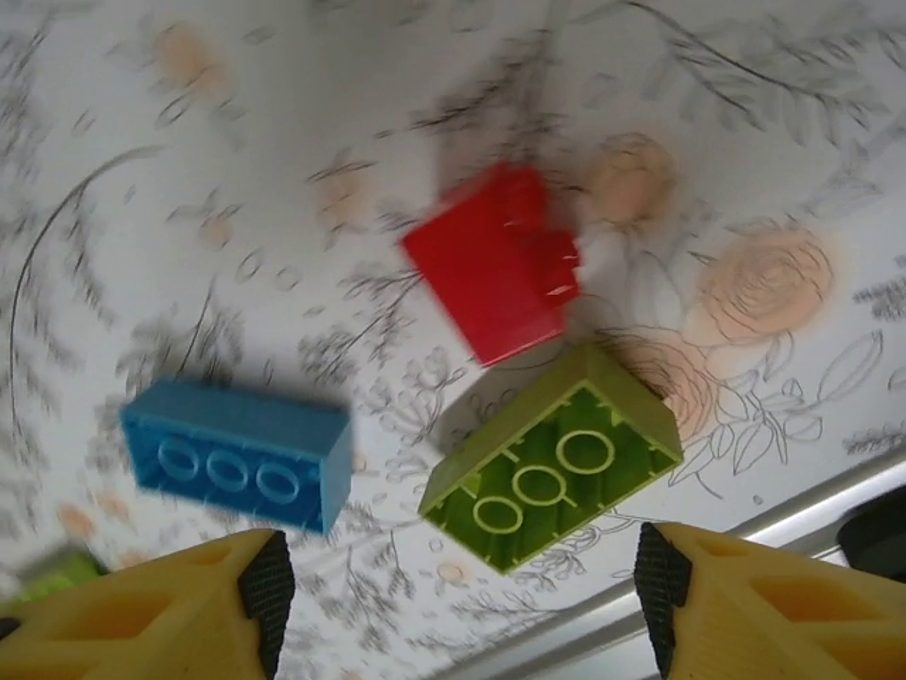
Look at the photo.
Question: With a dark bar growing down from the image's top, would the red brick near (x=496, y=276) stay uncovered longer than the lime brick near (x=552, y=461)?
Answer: No.

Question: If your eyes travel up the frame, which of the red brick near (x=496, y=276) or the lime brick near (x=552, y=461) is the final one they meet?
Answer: The red brick.

